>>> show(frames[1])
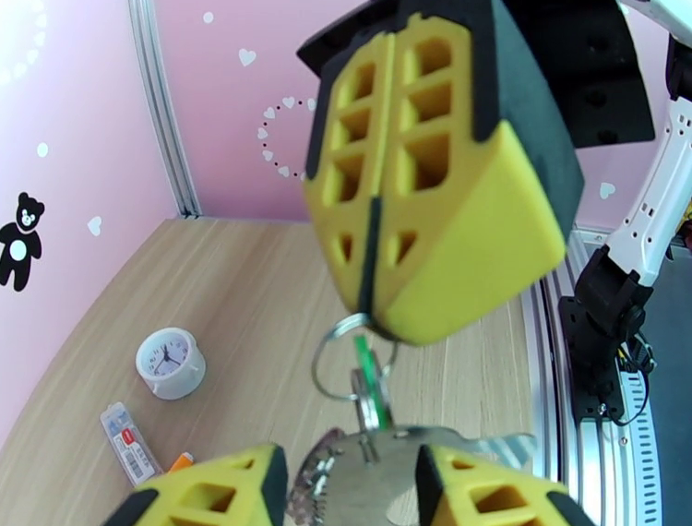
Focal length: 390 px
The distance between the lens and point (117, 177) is 63.0 cm.
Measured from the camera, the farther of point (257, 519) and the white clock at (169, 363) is the white clock at (169, 363).
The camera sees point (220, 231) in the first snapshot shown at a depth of 71.2 cm.
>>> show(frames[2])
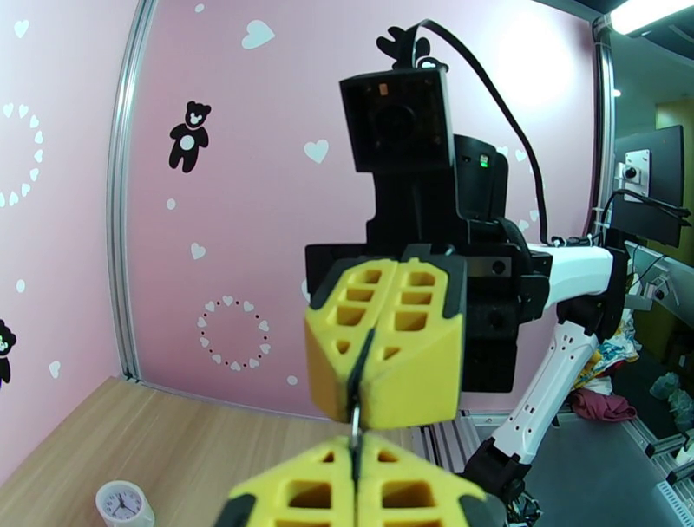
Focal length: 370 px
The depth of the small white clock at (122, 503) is 33.7 cm.
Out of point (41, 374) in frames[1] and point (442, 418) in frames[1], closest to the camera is point (442, 418) in frames[1].
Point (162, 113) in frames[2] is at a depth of 63.7 cm.
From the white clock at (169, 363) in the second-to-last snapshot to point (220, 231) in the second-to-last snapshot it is 33.5 cm.
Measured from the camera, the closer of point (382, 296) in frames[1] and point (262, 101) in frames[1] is point (382, 296) in frames[1].
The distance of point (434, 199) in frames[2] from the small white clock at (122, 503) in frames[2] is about 54.5 cm.
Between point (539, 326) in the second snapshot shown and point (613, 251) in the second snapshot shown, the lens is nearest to point (613, 251) in the second snapshot shown.
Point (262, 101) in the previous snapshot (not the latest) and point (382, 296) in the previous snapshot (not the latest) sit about 68.9 cm from each other.
